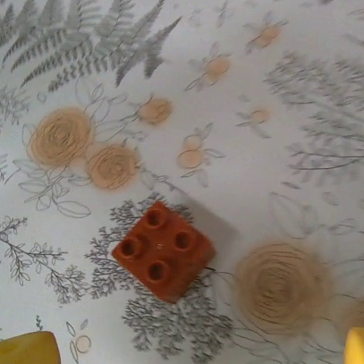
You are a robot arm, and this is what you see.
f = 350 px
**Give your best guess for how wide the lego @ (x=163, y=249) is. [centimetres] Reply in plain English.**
In reality, the lego @ (x=163, y=249) is 3.5 cm wide.

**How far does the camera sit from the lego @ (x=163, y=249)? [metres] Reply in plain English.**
The camera sees the lego @ (x=163, y=249) at a depth of 0.145 m.

